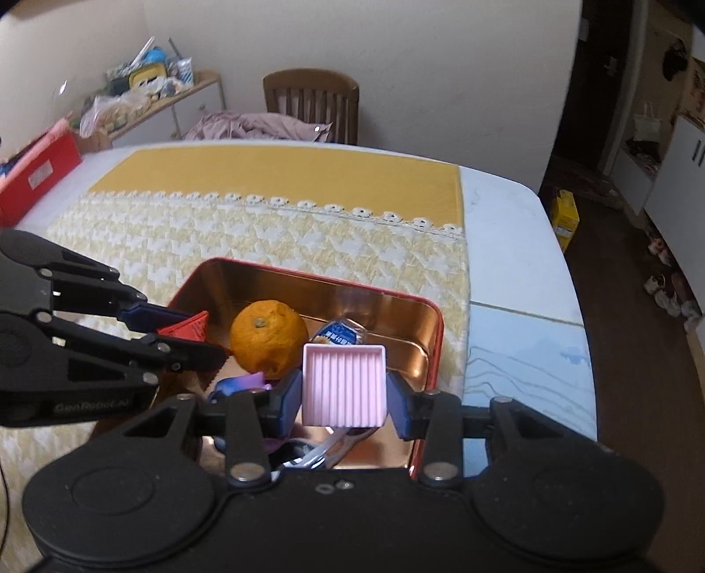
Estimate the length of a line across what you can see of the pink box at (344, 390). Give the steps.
True size ~ 4.0 cm
Endpoints: (344, 427), (345, 345)
Apparent size = sqrt((345 - 344)**2 + (427 - 345)**2) = 82 px
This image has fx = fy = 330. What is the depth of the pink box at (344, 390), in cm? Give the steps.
Depth = focal length * true size / apparent size = 330 * 4.0 / 82 = 16.1 cm
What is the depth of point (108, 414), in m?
0.10
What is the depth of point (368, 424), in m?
0.14
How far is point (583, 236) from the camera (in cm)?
153.4
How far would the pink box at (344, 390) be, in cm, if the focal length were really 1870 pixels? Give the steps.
Depth = focal length * true size / apparent size = 1870 * 4.0 / 82 = 91.2 cm
